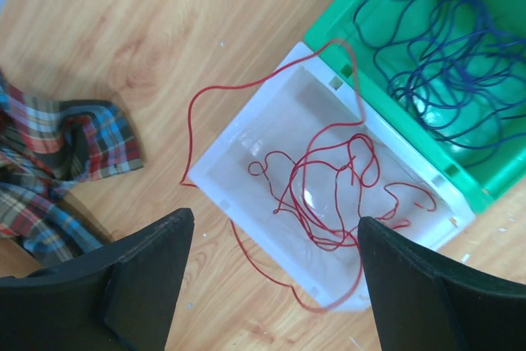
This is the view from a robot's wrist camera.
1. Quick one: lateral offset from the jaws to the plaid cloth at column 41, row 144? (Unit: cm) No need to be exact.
21 cm to the left
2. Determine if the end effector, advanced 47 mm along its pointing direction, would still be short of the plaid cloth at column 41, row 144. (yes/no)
yes
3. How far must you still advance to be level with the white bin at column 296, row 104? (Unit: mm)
146 mm
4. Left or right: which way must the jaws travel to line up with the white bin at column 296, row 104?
right
